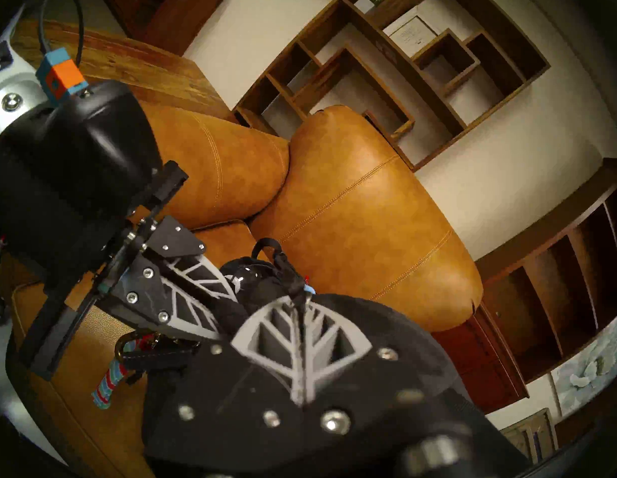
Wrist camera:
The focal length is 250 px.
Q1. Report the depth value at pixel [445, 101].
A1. Approximately 1.181m.

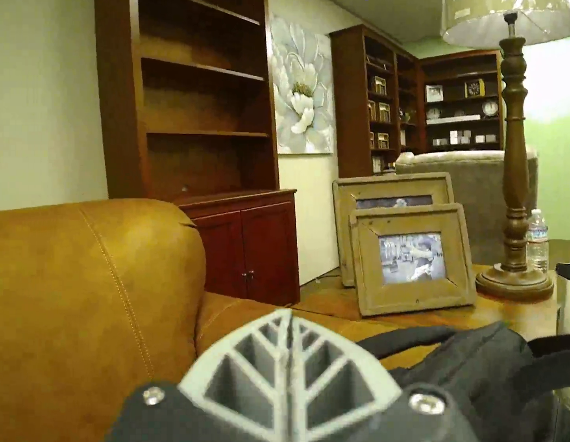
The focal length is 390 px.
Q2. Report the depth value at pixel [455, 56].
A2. Approximately 4.186m.

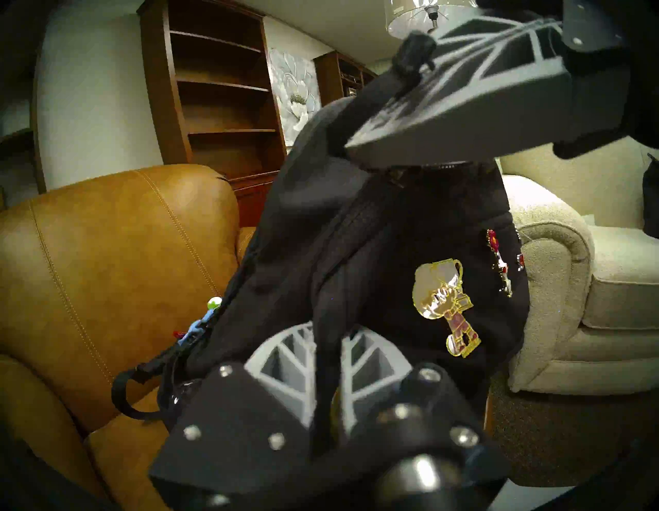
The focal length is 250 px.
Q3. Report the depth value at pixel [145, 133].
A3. Approximately 1.373m.

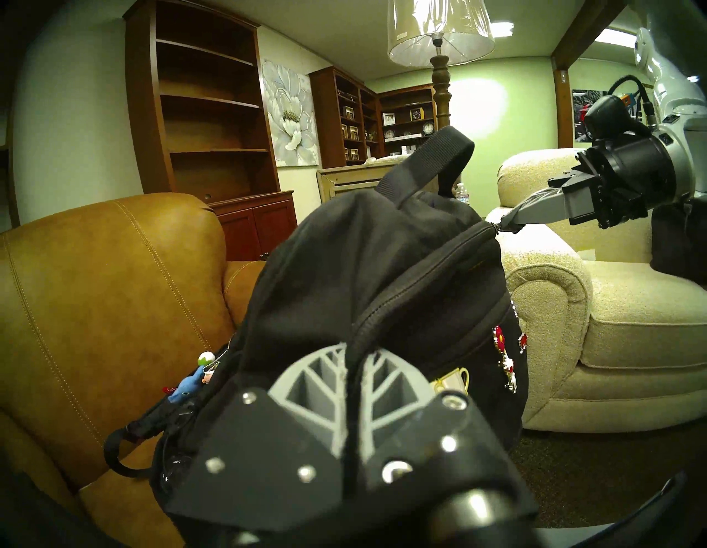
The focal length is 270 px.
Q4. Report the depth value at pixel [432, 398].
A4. Approximately 0.075m.

